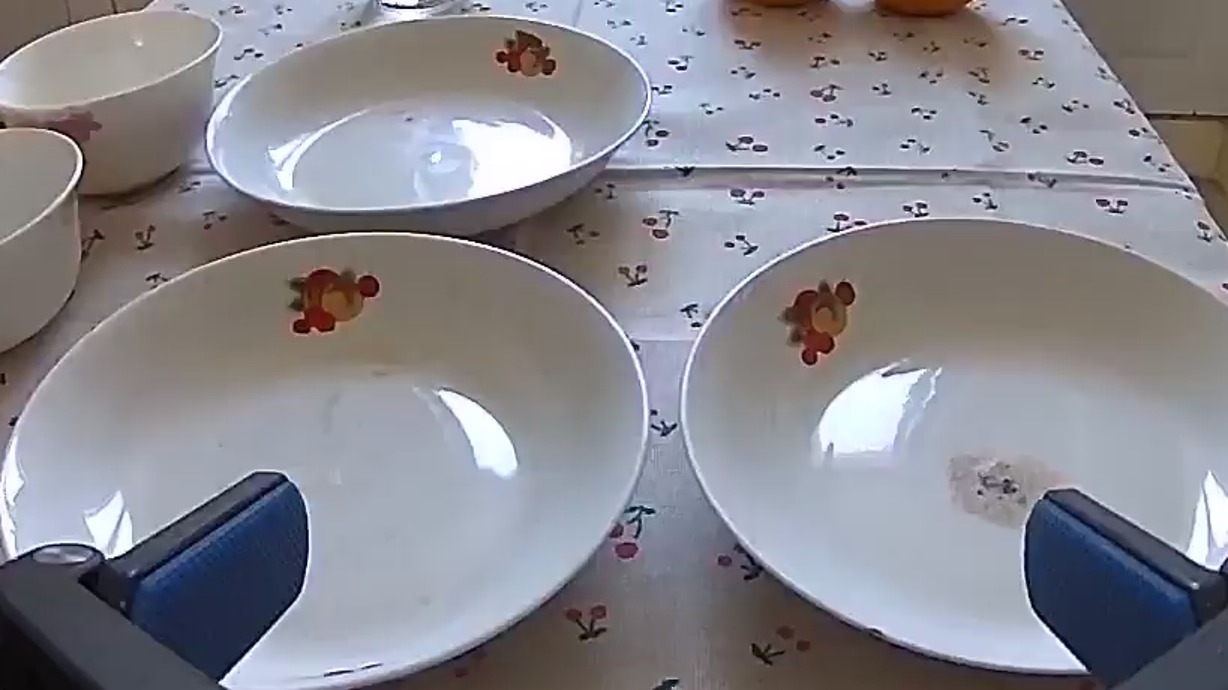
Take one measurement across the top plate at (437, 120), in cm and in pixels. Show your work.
Physical span: about 17.9 cm
Opposite edges: (210, 123), (642, 123)
Apparent span = 642 - 210 = 432 px
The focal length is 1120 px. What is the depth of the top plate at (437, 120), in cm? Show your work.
Depth = focal length * physical span / apparent span = 1120 * 17.9 / 432 = 46.4 cm
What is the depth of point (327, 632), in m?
0.259
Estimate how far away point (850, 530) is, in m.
0.287
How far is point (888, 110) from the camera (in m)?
0.507
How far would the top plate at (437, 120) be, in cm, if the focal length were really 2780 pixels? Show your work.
Depth = focal length * physical span / apparent span = 2780 * 17.9 / 432 = 115.2 cm
